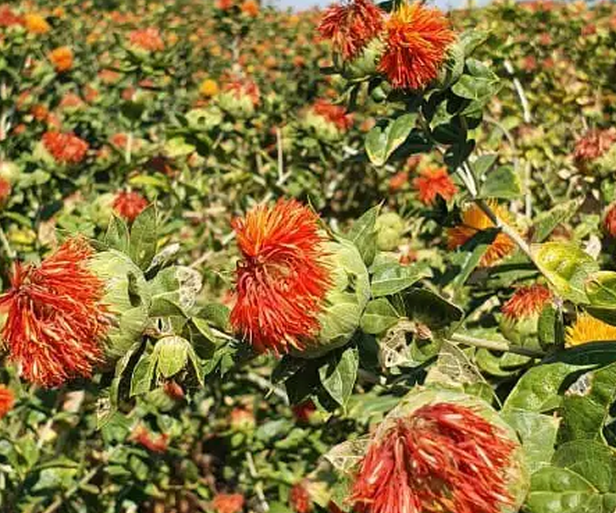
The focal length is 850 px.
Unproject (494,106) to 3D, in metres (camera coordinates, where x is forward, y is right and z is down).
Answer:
(4.53, 0.99, -0.80)

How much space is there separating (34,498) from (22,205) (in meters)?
0.91

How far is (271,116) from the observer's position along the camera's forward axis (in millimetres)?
3683

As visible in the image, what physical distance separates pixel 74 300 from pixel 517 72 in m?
3.64

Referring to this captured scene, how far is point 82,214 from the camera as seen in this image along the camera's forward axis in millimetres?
2406

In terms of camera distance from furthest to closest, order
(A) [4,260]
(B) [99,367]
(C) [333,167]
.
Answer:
(C) [333,167], (A) [4,260], (B) [99,367]

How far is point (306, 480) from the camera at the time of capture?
7.74 feet

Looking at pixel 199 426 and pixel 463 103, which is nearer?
pixel 463 103

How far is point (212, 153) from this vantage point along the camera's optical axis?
3.03 meters

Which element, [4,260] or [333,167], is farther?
[333,167]

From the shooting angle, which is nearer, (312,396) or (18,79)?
(312,396)

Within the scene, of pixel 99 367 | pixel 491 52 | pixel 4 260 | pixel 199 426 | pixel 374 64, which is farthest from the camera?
pixel 199 426

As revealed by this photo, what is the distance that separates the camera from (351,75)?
55.2 inches

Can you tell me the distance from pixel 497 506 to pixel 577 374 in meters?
0.24

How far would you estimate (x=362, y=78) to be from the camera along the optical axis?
1.40 metres

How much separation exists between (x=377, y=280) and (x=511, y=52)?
2405 mm

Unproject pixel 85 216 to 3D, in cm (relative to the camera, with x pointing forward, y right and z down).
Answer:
(231, -61, -11)

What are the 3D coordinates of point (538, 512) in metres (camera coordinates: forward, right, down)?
(0.78, 0.21, 0.23)

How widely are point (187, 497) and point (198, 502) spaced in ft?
0.49

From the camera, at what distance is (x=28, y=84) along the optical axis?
3745mm

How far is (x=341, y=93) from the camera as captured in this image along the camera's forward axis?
1.50 metres

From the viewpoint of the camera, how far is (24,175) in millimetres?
2444

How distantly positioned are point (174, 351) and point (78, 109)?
7.93 feet
